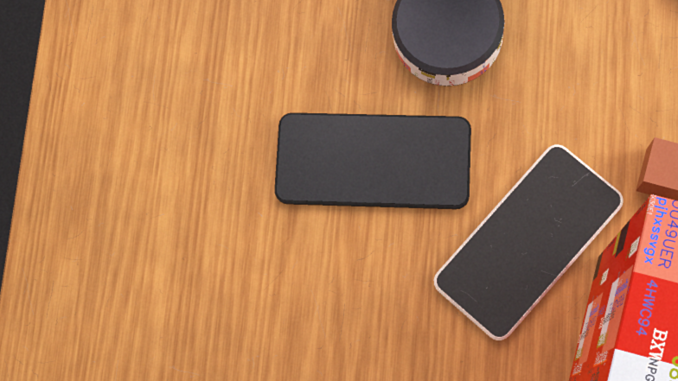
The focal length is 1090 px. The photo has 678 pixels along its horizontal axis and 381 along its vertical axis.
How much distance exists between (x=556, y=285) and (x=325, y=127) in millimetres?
211

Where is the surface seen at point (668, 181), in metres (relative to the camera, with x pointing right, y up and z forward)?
(0.235, 0.006, 0.773)

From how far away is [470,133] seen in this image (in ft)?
2.699

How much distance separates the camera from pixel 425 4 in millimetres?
819

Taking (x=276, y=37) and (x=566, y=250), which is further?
(x=276, y=37)

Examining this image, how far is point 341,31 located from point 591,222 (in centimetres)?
24.5

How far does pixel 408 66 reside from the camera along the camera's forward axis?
0.830 metres

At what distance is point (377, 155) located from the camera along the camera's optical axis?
0.826 m

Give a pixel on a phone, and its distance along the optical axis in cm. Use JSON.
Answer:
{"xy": [374, 161], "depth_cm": 82.5}

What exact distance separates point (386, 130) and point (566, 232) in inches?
6.15

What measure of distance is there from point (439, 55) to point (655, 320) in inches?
12.07

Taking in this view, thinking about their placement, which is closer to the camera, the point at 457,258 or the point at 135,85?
the point at 457,258

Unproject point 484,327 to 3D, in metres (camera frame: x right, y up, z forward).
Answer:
(0.106, -0.100, 0.790)

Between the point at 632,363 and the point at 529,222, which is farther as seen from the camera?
the point at 529,222

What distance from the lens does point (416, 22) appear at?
817mm

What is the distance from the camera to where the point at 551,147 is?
0.814m

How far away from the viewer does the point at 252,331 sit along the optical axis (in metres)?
0.815

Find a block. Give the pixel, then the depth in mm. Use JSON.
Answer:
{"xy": [668, 169], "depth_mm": 775}

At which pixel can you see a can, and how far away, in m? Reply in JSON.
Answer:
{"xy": [448, 28], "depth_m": 0.813}

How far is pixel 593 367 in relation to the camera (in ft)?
2.121
